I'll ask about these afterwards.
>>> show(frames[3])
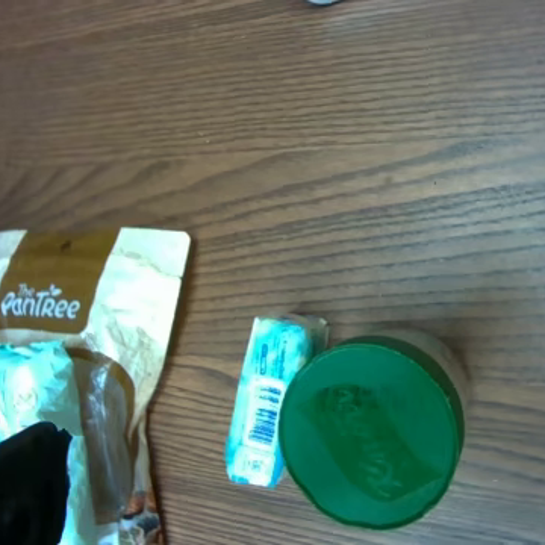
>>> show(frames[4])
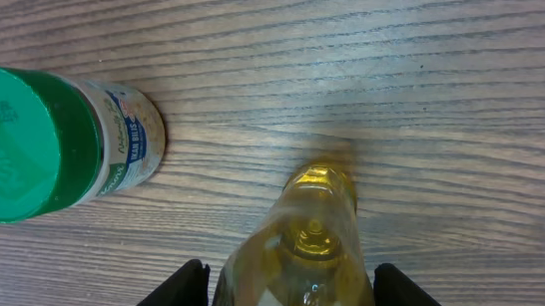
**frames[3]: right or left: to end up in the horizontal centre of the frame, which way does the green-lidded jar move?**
left

